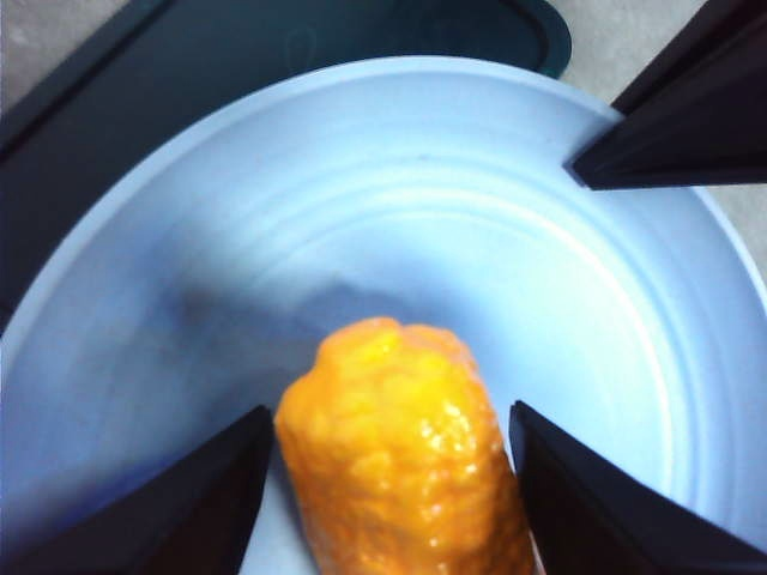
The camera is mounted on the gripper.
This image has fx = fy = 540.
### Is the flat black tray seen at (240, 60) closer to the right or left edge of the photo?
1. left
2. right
1. left

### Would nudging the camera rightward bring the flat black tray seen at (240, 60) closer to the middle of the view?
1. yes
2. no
2. no

